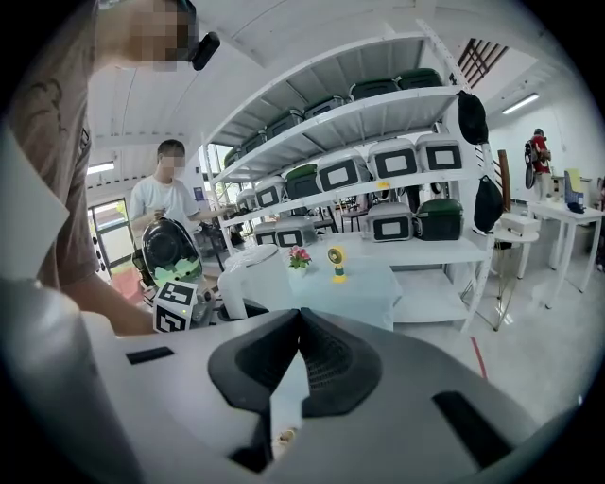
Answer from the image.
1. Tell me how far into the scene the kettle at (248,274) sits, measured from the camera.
0.27 m
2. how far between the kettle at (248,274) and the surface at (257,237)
1.25 m
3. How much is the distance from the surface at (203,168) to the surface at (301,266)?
5.86 m
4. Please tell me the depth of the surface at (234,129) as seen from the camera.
1.13 m
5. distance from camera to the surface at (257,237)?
1.46 m
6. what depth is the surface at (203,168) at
4.37 m
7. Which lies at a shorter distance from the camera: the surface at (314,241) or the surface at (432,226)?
the surface at (432,226)
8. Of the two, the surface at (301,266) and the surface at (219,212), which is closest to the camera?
the surface at (301,266)
